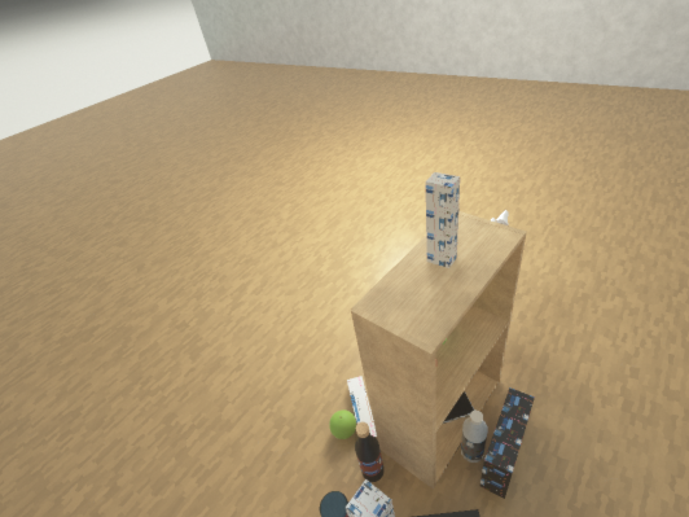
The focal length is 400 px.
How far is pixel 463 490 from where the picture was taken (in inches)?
38.42

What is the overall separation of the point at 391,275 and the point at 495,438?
0.482m

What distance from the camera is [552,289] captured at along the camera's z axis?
4.672 ft

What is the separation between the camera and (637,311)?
129.3cm

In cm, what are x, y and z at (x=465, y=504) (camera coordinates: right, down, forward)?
(29.6, 59.9, 95.1)

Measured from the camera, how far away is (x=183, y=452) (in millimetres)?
1176

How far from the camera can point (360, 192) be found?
2.147 meters

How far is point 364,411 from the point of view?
1.139m

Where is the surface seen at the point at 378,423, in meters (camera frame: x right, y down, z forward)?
(0.086, 0.404, 0.973)

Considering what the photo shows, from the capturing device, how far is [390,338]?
69.3 cm

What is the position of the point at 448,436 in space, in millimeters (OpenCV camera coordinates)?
(286, 484, 1072)

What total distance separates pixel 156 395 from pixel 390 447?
808 millimetres

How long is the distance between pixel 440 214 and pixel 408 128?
2.148 m

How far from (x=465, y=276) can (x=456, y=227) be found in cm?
9.6

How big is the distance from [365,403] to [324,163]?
1.660m

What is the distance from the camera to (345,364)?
1.319 m

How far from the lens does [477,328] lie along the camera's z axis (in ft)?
3.259

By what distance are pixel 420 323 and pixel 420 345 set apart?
4.7 centimetres
